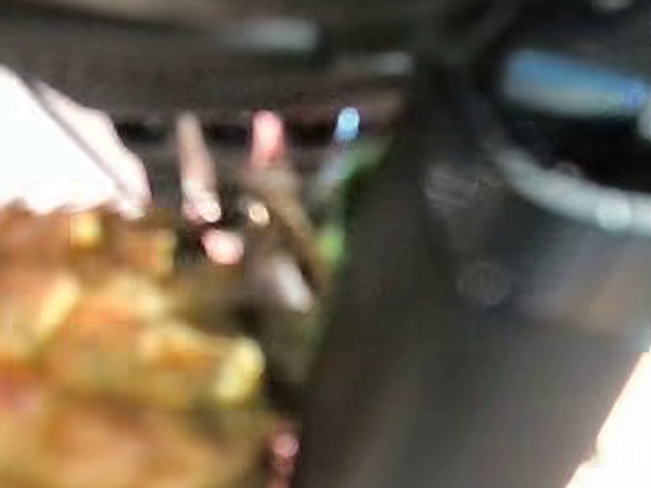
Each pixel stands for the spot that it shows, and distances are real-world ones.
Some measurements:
point-to-point distance the spot at pixel (198, 275)–the spot at pixel (37, 393): 1.4 inches.
nearer the camera, the spot at pixel (134, 205) or the spot at pixel (8, 288): The spot at pixel (8, 288).
the spot at pixel (198, 275) range from camera: 4.1 inches.
